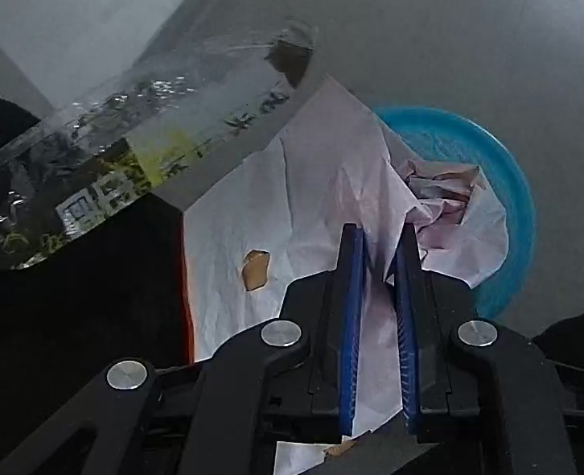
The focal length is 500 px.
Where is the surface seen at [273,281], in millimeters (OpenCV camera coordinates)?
(-6, 13, 150)

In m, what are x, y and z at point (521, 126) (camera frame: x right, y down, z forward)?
(0.383, -0.176, 0.748)

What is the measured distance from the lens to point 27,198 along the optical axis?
0.699 ft

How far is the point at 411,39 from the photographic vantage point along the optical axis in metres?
0.880

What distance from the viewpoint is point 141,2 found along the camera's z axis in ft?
3.002

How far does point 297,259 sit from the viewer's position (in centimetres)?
14.6

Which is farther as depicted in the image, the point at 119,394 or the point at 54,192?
the point at 54,192

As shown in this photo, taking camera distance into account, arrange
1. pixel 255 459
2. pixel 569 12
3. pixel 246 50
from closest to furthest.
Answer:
pixel 255 459
pixel 246 50
pixel 569 12

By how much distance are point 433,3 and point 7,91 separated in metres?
0.815

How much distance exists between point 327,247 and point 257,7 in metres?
1.037

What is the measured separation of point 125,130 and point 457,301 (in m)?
0.178

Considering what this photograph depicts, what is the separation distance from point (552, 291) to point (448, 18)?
57.6 centimetres

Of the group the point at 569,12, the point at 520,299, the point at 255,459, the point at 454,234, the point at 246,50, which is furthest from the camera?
the point at 569,12

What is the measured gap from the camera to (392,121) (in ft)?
1.800

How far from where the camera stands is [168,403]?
79 millimetres

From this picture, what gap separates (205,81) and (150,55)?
0.872 m

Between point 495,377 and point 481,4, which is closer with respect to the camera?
point 495,377

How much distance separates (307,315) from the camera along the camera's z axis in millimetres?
94

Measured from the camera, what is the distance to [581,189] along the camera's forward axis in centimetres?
67.8

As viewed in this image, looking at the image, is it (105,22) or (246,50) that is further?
(105,22)

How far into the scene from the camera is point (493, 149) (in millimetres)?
487

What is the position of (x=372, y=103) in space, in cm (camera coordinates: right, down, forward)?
(14.3, -23.8, 85.0)

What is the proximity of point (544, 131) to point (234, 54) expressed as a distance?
27.01 inches
